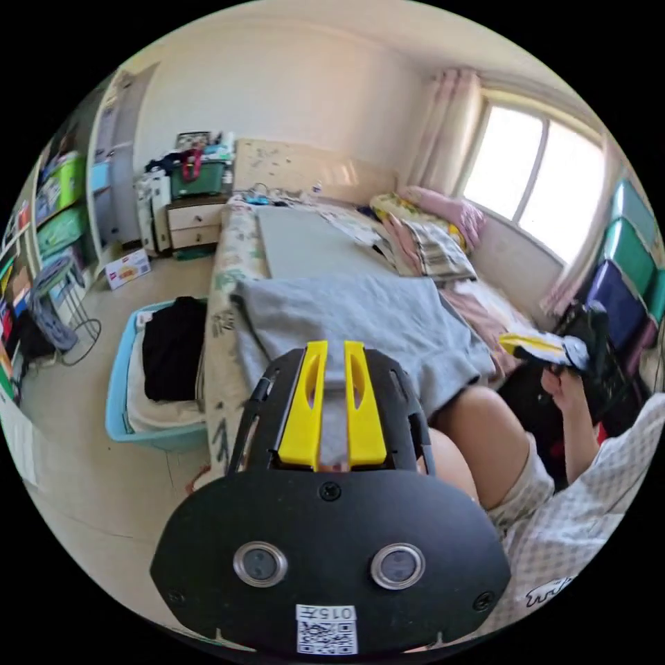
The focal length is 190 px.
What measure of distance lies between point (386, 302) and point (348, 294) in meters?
0.100

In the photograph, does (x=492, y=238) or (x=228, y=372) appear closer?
(x=228, y=372)

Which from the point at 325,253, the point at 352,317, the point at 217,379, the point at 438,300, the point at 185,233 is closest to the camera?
the point at 217,379

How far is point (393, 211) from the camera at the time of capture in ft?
5.024

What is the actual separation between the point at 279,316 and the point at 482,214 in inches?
79.78

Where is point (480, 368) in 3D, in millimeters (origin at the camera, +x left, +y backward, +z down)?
(-375, -421, 75)

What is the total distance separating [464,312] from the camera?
0.617 meters

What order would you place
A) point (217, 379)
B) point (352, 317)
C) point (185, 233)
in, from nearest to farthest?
point (217, 379) < point (352, 317) < point (185, 233)

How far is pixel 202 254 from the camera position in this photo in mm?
1395

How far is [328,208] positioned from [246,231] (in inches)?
43.71

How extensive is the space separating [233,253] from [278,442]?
2.404 feet

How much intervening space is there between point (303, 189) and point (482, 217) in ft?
5.538

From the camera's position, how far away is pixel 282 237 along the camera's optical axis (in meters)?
0.753

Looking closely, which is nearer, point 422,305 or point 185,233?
point 422,305

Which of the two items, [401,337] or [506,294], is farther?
[506,294]

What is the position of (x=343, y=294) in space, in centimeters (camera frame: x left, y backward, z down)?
(-1.6, -41.1, -9.8)

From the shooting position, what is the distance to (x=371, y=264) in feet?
2.455

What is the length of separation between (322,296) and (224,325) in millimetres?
211

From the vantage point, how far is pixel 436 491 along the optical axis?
43 millimetres

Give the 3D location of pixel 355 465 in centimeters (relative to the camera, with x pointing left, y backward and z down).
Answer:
(-0.7, -6.0, 4.5)

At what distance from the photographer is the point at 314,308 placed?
0.354 meters

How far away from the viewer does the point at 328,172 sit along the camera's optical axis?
173.3 cm

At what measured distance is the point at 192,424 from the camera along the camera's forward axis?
0.376 meters
